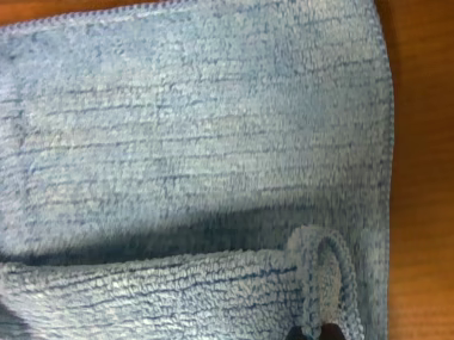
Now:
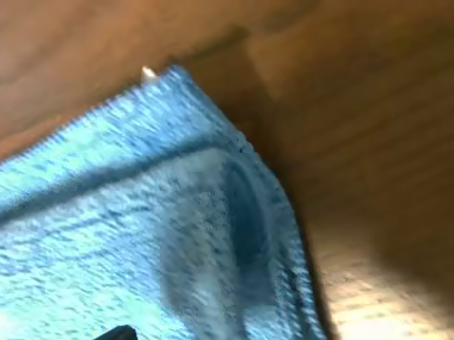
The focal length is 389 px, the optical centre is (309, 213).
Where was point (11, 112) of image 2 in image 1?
out of view
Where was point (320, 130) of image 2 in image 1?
[424, 28]
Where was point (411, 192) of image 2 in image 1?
out of view
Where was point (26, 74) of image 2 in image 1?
out of view
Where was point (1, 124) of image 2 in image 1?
out of view
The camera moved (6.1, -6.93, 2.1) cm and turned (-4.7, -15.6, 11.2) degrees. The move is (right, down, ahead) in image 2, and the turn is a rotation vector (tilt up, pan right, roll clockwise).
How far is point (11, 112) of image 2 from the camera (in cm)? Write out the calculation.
Same point in image 1: out of view, so can't triangulate
Depth by eye: about 14.1 cm
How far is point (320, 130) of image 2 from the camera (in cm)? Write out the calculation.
Same point in image 1: (424, 28)
Lens distortion: small
Without the rotation = (424, 28) rotated by (4.7, 15.6, -11.2) degrees = (510, -72)
Parallax in y = -72 - 130 = -202 px
Pixels from centre = -72 - 213 = -285 px
Depth = (focal length * move down - pixels from centre * move ahead) / parallax = (389 * (-6.93) - (-285) * 2.1) / (-202) = (-2695.77 - (-598.5)) / (-202) = -2097.27 / (-202) = 10.4 cm
